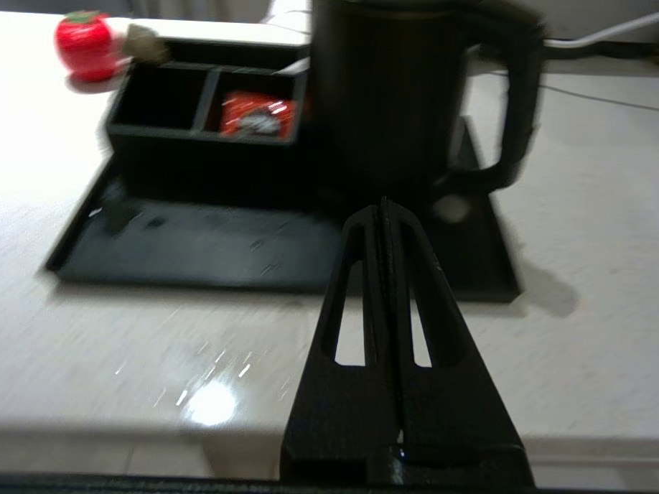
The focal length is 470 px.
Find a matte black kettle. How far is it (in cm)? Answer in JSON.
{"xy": [400, 24], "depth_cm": 27.0}
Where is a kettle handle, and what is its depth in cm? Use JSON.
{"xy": [505, 26], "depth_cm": 26.1}
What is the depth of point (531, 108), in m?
0.285
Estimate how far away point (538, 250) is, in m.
0.391
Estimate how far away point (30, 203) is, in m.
0.383
